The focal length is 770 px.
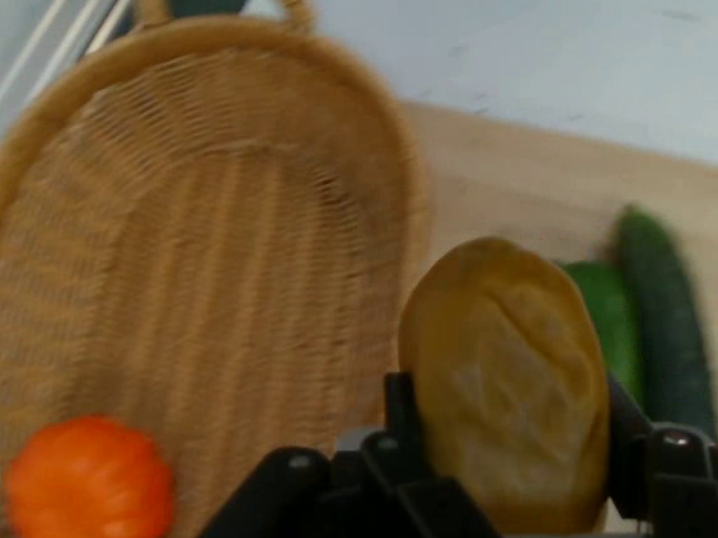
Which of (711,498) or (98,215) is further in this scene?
(98,215)

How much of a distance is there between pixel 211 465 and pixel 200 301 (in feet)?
0.333

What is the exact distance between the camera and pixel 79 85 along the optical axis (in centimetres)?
48.5

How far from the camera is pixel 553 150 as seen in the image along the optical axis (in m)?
0.469

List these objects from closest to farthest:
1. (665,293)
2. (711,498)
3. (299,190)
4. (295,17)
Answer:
(711,498) → (665,293) → (295,17) → (299,190)

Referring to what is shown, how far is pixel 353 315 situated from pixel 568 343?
0.299m

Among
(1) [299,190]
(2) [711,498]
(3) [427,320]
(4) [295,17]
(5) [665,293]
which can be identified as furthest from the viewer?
(1) [299,190]

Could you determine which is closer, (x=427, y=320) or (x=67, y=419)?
(x=427, y=320)

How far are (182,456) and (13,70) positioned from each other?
1.181 feet

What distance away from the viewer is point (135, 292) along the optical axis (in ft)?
1.604

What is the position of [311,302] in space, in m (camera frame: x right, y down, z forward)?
(-0.028, 0.020, 0.461)

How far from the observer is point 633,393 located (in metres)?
0.359

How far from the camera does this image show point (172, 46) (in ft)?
1.588

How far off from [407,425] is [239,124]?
394mm

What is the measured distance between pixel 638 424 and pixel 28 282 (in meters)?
0.415

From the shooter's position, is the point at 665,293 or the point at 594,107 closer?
the point at 665,293

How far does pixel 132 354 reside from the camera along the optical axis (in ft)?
1.548

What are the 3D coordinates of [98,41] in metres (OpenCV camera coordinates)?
(-0.203, -0.178, 0.608)

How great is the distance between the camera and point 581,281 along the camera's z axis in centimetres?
37.3

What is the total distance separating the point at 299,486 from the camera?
0.410 ft

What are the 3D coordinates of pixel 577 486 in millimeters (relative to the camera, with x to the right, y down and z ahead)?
(41, 41, 144)

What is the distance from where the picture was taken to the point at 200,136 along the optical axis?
51.7cm
